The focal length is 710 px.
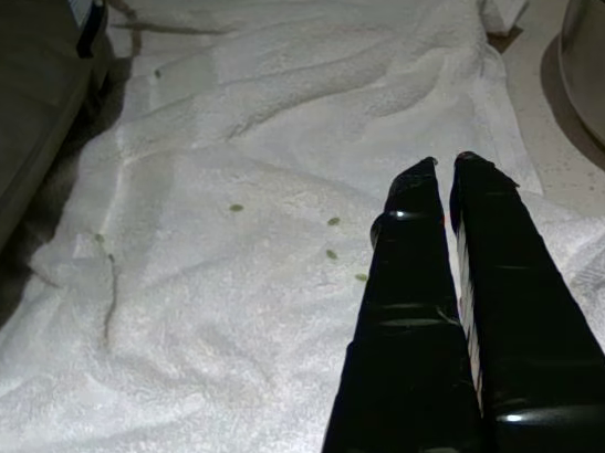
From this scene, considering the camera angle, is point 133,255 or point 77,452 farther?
point 133,255

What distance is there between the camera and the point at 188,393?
13.69 inches

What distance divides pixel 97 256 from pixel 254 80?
0.172 metres

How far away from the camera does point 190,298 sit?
15.21 inches

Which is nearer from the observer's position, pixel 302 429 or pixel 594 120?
pixel 302 429

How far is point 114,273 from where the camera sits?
1.336ft

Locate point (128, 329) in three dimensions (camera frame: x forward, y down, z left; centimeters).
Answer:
(37.7, 5.3, 8.6)

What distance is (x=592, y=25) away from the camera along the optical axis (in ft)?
1.295

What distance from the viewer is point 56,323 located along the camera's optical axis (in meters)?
0.383

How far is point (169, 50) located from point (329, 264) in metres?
0.267

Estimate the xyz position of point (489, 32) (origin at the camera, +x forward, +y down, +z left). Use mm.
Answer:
(535, -149, -145)

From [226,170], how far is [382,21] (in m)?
0.188

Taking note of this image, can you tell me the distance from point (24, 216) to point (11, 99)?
8.5 cm

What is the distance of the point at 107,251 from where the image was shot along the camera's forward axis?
421 mm

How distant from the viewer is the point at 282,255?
40.1 cm

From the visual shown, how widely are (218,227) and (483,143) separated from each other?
0.178 meters

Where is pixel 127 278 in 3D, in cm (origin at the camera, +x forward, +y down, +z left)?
(40.4, 2.9, 9.2)

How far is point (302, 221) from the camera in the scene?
0.417m

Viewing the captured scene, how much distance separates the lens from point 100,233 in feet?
1.415

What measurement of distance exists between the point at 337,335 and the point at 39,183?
196mm

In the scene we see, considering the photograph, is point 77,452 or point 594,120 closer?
point 77,452
